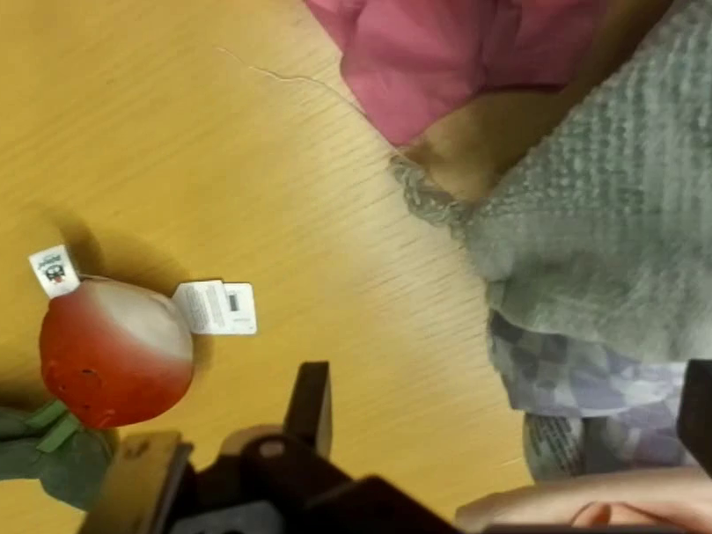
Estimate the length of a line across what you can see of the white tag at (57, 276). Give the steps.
Physical size ≈ 2.5 cm
Opposite edges: (45, 250), (66, 293)
Apparent size = √((66 - 45)² + (293 - 250)²) = 48 px
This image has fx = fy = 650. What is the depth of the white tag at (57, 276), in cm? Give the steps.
Depth = focal length · physical size / apparent size = 650 · 2.5 / 48 = 33.9 cm
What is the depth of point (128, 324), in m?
0.337
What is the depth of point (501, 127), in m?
0.329
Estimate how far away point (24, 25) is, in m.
0.325
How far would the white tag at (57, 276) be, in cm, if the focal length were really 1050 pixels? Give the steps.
Depth = focal length · physical size / apparent size = 1050 · 2.5 / 48 = 54.7 cm
